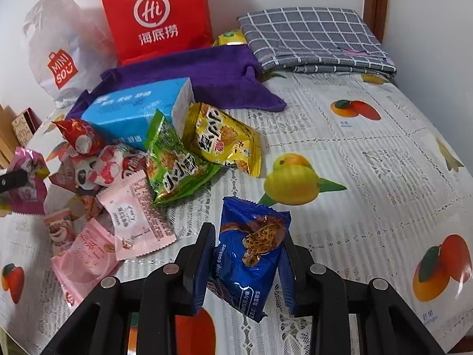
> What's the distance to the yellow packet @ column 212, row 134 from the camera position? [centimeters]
Along the camera's viewing axis, the yellow packet @ column 212, row 134 is 18.9 cm out.
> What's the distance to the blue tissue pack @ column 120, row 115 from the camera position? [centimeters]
Along the camera's viewing axis, the blue tissue pack @ column 120, row 115 is 19.8 cm out.
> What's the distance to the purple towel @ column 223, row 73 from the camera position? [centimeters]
Along the camera's viewing axis, the purple towel @ column 223, row 73 is 35.6 cm out.
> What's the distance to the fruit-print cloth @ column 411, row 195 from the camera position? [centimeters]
Along the camera's viewing axis, the fruit-print cloth @ column 411, row 195 is 16.9 cm out.
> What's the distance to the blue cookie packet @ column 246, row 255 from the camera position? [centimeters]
Along the camera's viewing axis, the blue cookie packet @ column 246, row 255 is 9.3 cm out.
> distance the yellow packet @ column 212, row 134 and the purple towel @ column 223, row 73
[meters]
The real-world distance between the yellow packet @ column 212, row 134 and the purple towel @ column 223, row 73 is approximately 0.224 m.
